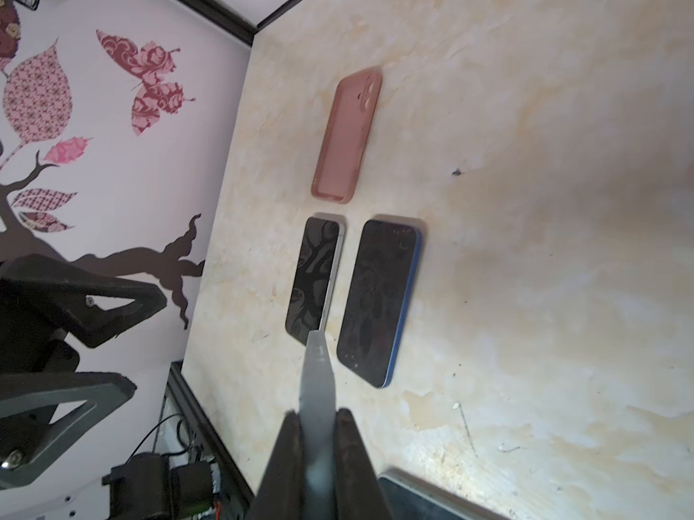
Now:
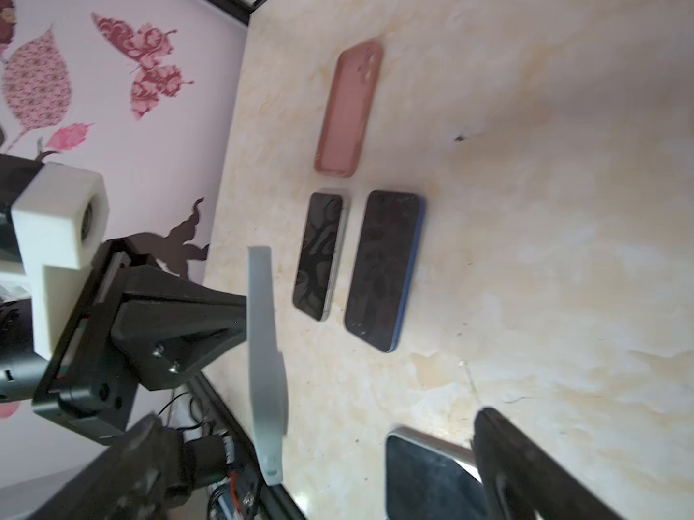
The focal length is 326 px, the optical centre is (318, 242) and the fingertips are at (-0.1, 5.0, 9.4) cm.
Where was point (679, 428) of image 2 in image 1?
[682, 494]
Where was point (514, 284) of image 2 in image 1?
[510, 327]
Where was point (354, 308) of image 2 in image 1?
[346, 339]
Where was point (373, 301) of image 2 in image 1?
[366, 333]
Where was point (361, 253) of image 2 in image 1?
[356, 283]
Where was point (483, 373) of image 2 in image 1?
[477, 418]
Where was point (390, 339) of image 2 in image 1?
[383, 374]
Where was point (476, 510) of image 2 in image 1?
out of view
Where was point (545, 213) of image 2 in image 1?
[543, 255]
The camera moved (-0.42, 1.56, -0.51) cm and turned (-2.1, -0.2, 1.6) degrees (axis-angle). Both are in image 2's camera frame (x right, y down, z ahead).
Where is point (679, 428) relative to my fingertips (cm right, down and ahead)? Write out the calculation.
Match in image 1: (682, 494)
Lens distortion: small
With the camera's turn undone = (682, 494) rotated by (2.1, 0.2, -1.6) degrees = (681, 466)
Disparity in y = 466 - 428 = 38 px
Pixels from centre = 466 - 242 = 224 px
Depth = (focal length × move down - pixels from centre × move ahead) / disparity = (326 × 1.56 - 224 × (-0.51)) / 38 = (508.56 - (-114.24)) / 38 = 622.8 / 38 = 16.4 cm
Right of the camera ≈ 18.2 cm
Down from the camera ≈ 8.8 cm
From the fingertips = (right, down, depth) - fingertips = (18.2, 8.8, 16.4) - (-0.1, 5.0, 9.4) = (18.3, 3.8, 7.0) cm
If I closed now, would that point be between the fingertips? no
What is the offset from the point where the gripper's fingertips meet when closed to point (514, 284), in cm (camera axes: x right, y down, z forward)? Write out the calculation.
Match in image 1: (510, 327)
Lens distortion: small, but non-square pixels can throw off triangulation
Depth ≈ 24.0 cm
Right of the camera ≈ 14.5 cm
Down from the camera ≈ 2.9 cm
From the fingertips = (right, down, depth) - fingertips = (14.5, 2.9, 24.0) - (-0.1, 5.0, 9.4) = (14.6, -2.1, 14.6) cm
If I closed now, would that point be between the fingertips? no
